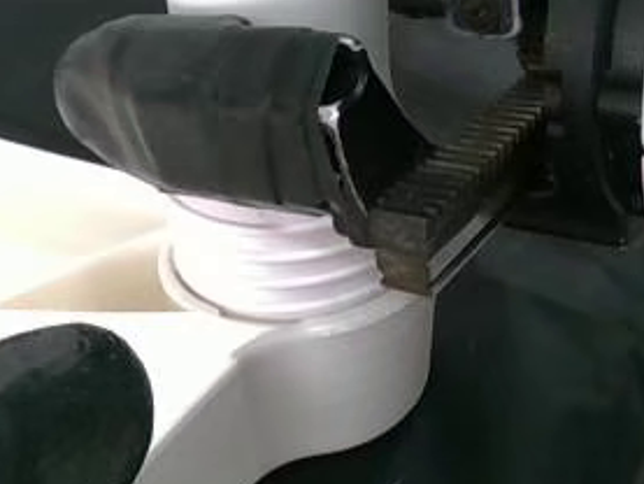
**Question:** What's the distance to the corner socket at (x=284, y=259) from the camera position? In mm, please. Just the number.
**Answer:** 179

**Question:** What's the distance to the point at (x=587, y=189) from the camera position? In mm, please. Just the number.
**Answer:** 134

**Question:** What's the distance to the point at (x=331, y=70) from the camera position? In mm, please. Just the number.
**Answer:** 125

